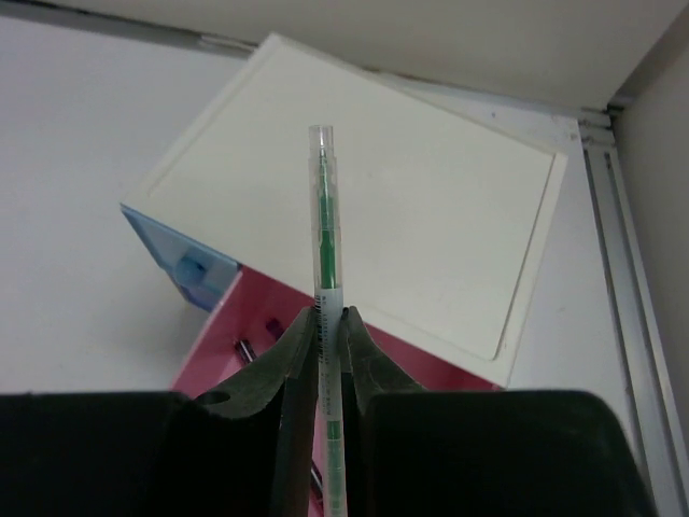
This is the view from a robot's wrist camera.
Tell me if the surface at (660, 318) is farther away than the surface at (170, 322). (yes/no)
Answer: yes
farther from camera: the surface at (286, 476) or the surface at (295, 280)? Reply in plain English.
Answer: Of the surface at (286, 476) and the surface at (295, 280), the camera is farther from the surface at (295, 280).
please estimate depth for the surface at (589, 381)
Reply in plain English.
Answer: The photo places the surface at (589, 381) at a depth of 39.1 cm.
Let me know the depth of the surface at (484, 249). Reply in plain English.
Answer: From the lens, the surface at (484, 249) is about 24.9 cm away.
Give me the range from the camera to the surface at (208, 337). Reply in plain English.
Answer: The surface at (208, 337) appears at a camera distance of 22.1 cm.
